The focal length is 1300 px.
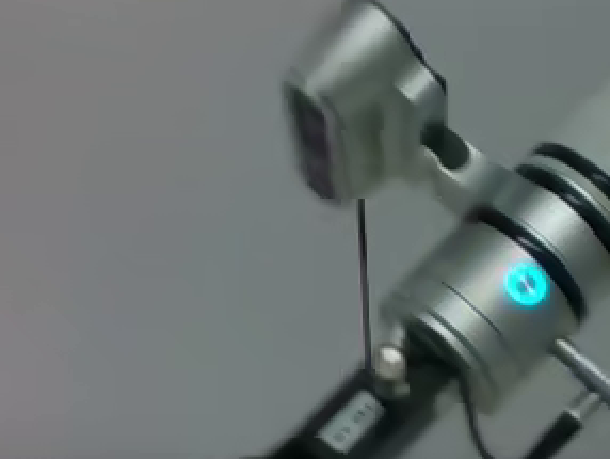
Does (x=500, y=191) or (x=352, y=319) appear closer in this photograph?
(x=500, y=191)

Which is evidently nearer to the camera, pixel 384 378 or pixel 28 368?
pixel 384 378

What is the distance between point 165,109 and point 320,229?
12.4cm

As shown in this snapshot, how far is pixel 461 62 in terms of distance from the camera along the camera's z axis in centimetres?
79.6

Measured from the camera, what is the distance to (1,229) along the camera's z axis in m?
0.878

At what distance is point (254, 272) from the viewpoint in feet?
2.774

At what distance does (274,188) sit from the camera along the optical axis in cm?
83.5

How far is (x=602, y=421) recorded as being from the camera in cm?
80.2

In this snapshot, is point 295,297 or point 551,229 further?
point 295,297

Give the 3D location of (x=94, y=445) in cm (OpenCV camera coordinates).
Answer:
(-14.2, 14.6, 88.5)

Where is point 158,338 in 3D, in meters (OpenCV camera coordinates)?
(-0.097, 0.072, 0.866)

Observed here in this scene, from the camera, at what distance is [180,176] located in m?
0.847

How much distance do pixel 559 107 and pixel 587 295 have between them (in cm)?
31.6

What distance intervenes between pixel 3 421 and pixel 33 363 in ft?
0.156

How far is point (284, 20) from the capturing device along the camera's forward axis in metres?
0.819

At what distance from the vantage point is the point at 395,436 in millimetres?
475

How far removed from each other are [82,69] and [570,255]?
1.483 feet
